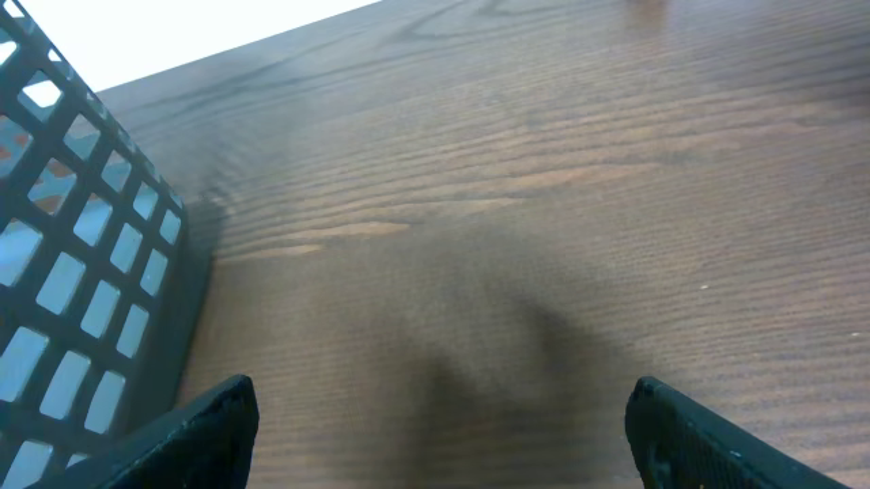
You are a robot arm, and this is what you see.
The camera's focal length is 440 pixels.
Distance of the grey basket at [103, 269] from the lens? Use millimeters.
207 mm
I need to center on the grey basket. Shift left or right?
left
